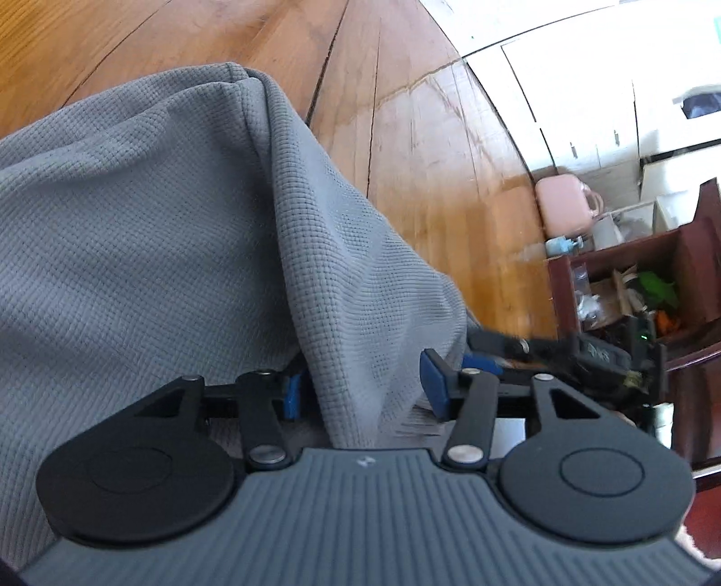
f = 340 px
[request] Work out how far point (365,135) is from the camera's viewpoint. Tell me briefly.
[reply] Point (365,135) sits about 32.5 cm away.
[request] What's the depth of point (576,154) in this frame? Tell me briefly.
[reply] The camera is 113.9 cm from point (576,154).
[request] nearer the camera? point (248,49) or point (512,459)
Tell me briefly.
[reply] Point (512,459) is closest.
[request] Point (540,192) farther than point (488,35) by? Tell me briefly.
[reply] Point (540,192) is farther by 45.8 cm.
[request] Is point (574,166) less than 67 cm away from where the picture was taken?
[reply] nope
